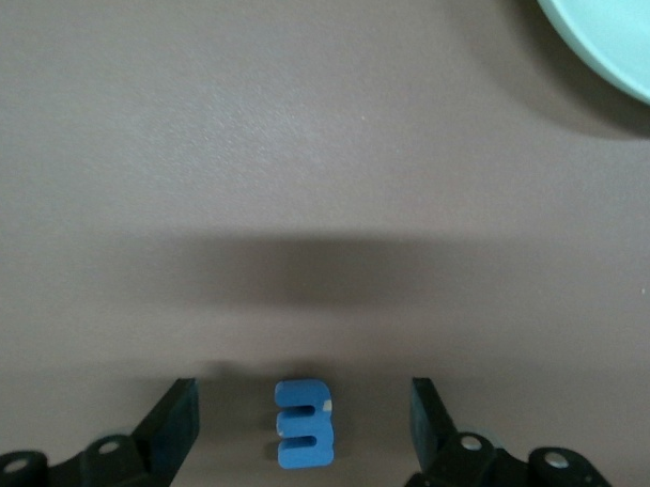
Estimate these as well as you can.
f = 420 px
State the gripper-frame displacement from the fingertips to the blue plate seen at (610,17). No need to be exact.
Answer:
Right: 13 cm; up: 15 cm; forward: 2 cm.
